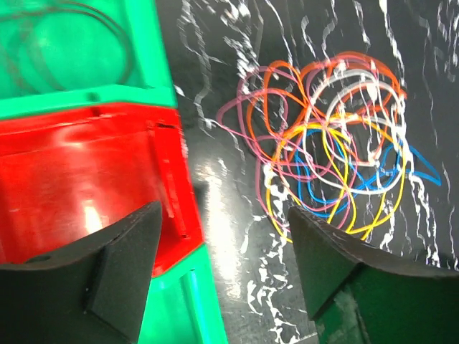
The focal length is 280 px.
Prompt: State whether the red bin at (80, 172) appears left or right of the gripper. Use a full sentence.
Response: Measured against the claw, the red bin at (80, 172) lies left.

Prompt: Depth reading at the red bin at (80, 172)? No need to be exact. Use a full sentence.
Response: As far as I can tell, the red bin at (80, 172) is 25 cm from the camera.

